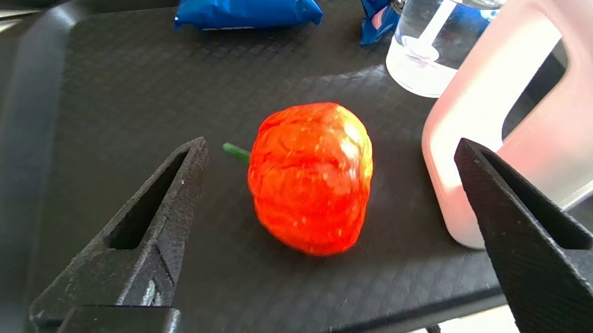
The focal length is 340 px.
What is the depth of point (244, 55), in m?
0.281
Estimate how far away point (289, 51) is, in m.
0.287
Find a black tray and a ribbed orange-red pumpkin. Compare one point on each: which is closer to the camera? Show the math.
Black tray: pixel (99, 87), depth ≈ 25.2 cm
Ribbed orange-red pumpkin: pixel (312, 166), depth ≈ 15.0 cm
Compare the depths: 15.0 < 25.2
Answer: ribbed orange-red pumpkin
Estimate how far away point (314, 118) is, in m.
0.160
